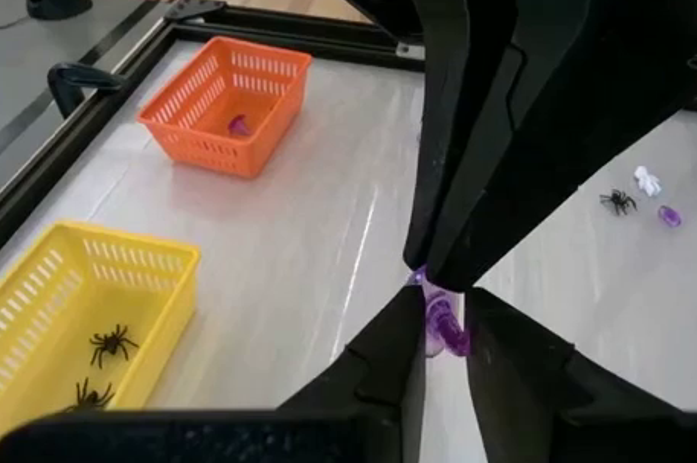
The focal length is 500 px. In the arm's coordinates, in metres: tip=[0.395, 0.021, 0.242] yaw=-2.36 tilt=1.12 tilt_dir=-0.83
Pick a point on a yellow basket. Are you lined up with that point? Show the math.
Yellow basket: pixel (99, 277)
Where the gripper would land if lowered vertically: (446, 309)
Gap right in the image: about -0.224 m
Gap up in the image: about 0.166 m
Image right, in the arm's axes = (cos(yaw), sin(yaw)) = (cos(-2.36), sin(-2.36)) = (-0.710, -0.704)
Image up, in the arm's axes = (-sin(yaw), cos(yaw)) = (0.704, -0.710)
Move = gap right * image right + gap up * image up = -0.224 * (-0.710, -0.704) + 0.166 * (0.704, -0.710) = (0.276, 0.040) m
Goal = tip + move = (0.395, 0.021) + (0.276, 0.040) = (0.671, 0.061) m
Length of the move = sqrt(0.276^2 + 0.040^2) = 0.279 m
Lined up (within 0.02 m)? 0.279 >= 0.02, so no
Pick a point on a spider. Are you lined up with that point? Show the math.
Spider: pixel (113, 340)
Where the gripper would land if lowered vertically: (446, 309)
Gap right in the image: about -0.197 m
Gap up in the image: about 0.118 m (as if seen from straight overhead; perspective puts the point's pixel below the landing spot)
Image right, in the arm's axes = (cos(yaw), sin(yaw)) = (cos(-2.36), sin(-2.36)) = (-0.710, -0.704)
Image up, in the arm's axes = (-sin(yaw), cos(yaw)) = (0.704, -0.710)
Move = gap right * image right + gap up * image up = -0.197 * (-0.710, -0.704) + 0.118 * (0.704, -0.710) = (0.223, 0.055) m
Goal = tip + move = (0.395, 0.021) + (0.223, 0.055) = (0.618, 0.076) m
Length of the move = sqrt(0.223^2 + 0.055^2) = 0.230 m
Lined up (within 0.02 m)? 0.230 >= 0.02, so no
